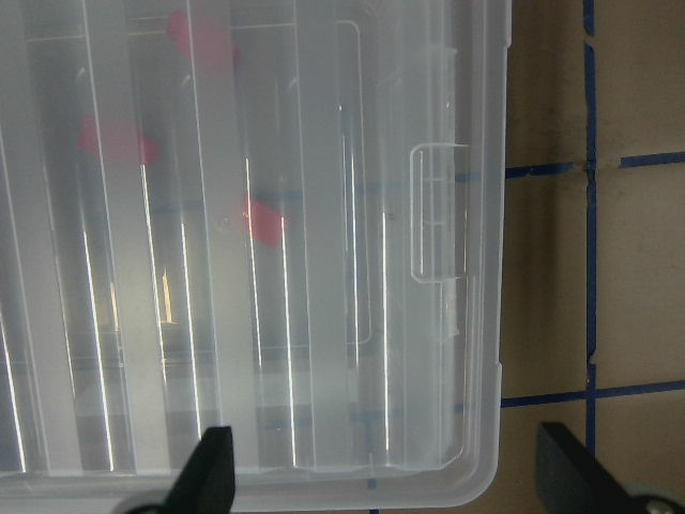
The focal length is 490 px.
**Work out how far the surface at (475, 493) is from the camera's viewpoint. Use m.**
0.35 m from the camera.

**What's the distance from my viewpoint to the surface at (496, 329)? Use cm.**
Estimated at 33 cm.

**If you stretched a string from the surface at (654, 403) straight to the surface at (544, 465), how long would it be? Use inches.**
It comes to 19 in.

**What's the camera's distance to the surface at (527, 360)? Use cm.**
It's 51 cm away.

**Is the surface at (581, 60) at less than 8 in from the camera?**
No

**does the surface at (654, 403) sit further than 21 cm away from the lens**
Yes

